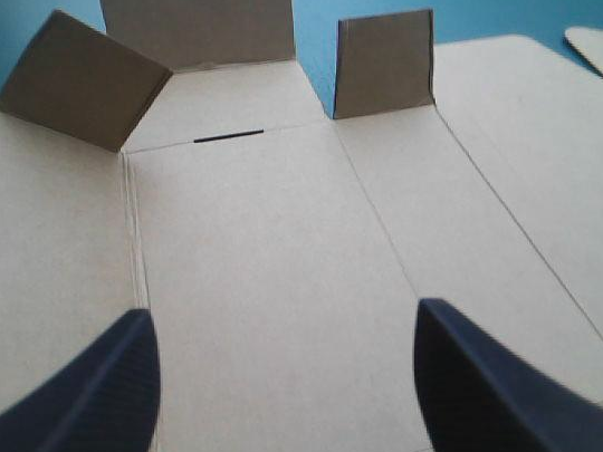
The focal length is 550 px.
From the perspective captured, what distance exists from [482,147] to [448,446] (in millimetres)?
401

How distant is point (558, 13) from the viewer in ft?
2.070

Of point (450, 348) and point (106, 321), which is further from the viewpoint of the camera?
point (106, 321)

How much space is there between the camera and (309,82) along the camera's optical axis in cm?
52.7

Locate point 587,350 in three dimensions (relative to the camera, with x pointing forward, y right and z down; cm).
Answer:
(34.7, 17.2, 7.5)

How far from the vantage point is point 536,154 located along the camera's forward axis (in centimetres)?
46.5

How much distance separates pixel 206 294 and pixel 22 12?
440mm

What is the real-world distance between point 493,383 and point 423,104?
45.0cm

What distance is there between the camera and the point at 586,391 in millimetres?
330

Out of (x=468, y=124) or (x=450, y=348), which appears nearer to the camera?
(x=450, y=348)

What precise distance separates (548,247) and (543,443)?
36.0cm

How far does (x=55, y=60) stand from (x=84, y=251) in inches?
5.41

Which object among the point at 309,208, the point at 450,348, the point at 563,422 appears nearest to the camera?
the point at 563,422

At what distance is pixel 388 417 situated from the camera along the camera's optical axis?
31.5 cm

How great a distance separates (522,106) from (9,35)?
51.7 cm

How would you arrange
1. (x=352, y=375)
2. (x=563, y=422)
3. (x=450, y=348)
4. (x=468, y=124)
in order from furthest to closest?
1. (x=468, y=124)
2. (x=352, y=375)
3. (x=450, y=348)
4. (x=563, y=422)

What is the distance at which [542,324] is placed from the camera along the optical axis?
0.358 metres

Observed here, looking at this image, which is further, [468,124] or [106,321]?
[468,124]

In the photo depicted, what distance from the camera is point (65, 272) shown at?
0.333 meters

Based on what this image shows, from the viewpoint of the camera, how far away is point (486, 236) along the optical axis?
1.326 feet

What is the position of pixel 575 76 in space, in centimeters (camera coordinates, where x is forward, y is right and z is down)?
(54.5, 26.5, -14.6)

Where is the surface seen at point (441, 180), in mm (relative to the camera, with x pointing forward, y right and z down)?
(441, 111, -37)

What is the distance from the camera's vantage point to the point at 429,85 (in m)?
0.497
